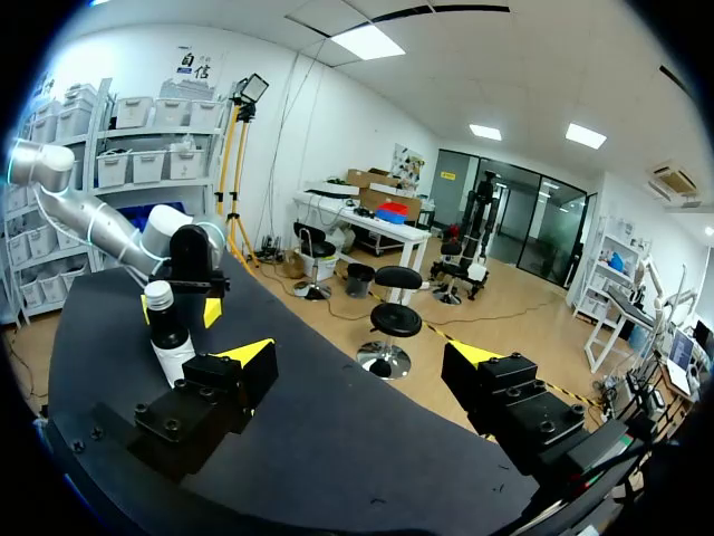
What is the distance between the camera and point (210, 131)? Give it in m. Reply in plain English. It's about 1.31m away.
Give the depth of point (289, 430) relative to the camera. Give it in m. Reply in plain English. Depth: 0.27m.
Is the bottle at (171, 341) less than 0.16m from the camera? No.
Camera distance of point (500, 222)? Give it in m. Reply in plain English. 4.21m, roughly.
